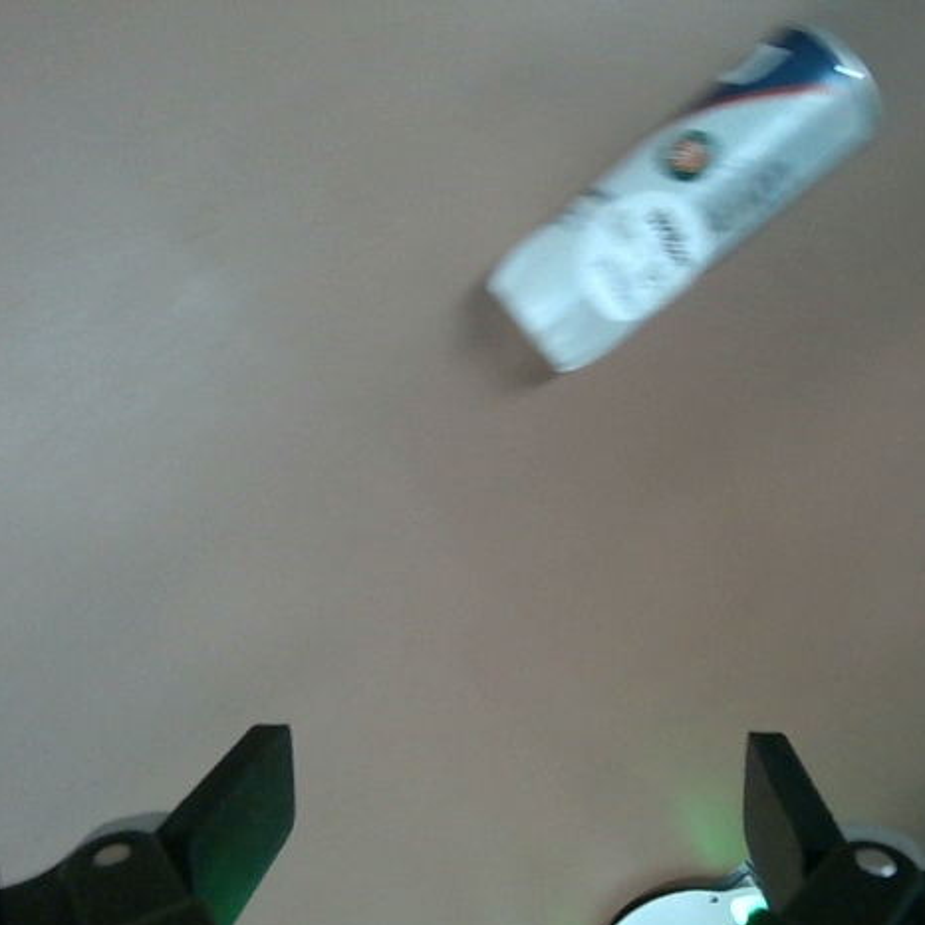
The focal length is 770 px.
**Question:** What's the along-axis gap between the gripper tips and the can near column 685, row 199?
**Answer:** 247 mm.

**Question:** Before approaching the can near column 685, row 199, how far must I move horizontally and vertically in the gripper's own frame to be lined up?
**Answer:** 69 mm to the right, 188 mm up.

